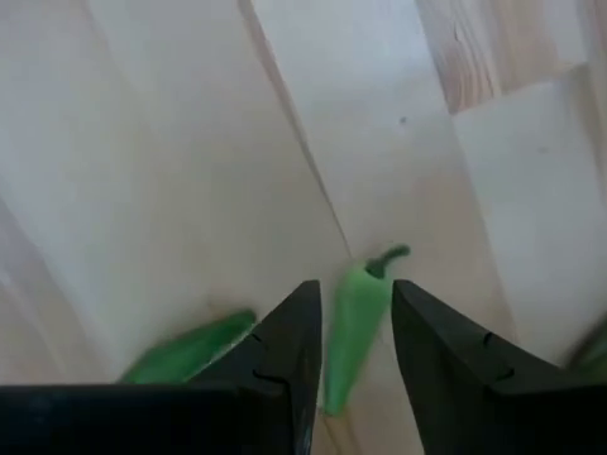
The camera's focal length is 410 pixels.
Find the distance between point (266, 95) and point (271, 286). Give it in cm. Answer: about 6.0 cm
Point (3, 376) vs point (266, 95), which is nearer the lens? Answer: point (266, 95)
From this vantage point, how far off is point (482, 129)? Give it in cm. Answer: about 12.4 cm
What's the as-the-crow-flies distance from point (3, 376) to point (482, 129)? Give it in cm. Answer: about 18.0 cm
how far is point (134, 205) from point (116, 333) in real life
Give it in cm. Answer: about 4.5 cm
